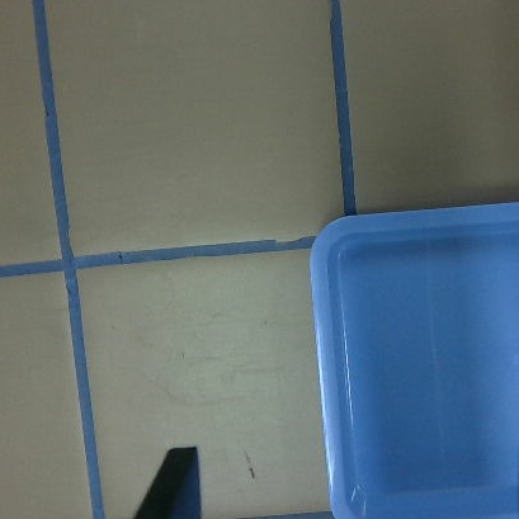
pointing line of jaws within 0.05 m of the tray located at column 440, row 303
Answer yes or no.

No

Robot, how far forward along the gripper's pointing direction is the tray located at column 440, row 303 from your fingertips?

0.332 m from the fingertips.

